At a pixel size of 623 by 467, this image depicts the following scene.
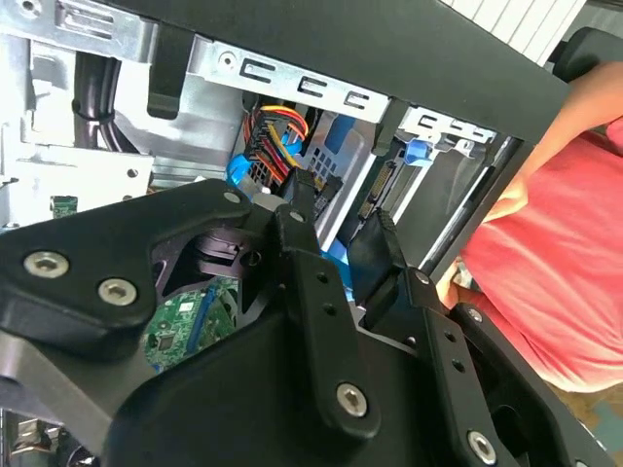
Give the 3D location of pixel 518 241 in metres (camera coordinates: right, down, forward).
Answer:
(0.392, 0.019, 0.722)

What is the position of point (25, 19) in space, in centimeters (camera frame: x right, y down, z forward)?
(-6.5, -4.8, 8.7)

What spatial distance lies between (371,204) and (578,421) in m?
0.152

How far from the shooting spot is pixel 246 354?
0.071 m

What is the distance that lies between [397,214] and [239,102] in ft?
0.529

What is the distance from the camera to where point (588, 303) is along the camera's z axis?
670mm

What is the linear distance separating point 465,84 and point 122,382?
0.571 feet

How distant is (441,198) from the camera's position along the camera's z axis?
0.272 metres

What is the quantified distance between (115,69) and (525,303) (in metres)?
0.802

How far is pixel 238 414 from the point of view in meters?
0.060

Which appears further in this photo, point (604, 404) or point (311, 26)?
point (604, 404)

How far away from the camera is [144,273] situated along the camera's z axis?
7.1 centimetres

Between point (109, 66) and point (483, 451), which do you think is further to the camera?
point (109, 66)

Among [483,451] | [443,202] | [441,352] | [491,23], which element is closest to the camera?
[483,451]

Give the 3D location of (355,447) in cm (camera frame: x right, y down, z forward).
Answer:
(0.7, 3.3, 5.9)

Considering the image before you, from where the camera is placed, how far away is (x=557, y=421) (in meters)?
0.083

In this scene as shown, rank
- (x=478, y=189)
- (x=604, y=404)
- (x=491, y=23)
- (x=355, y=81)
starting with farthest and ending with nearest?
(x=604, y=404) > (x=491, y=23) > (x=478, y=189) > (x=355, y=81)

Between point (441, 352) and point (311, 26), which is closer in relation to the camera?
point (441, 352)

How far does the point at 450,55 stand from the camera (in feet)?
0.514

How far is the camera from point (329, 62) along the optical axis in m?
0.131

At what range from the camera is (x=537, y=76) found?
19.6cm

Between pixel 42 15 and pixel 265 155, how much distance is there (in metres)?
0.102

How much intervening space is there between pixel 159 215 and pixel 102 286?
0.088ft
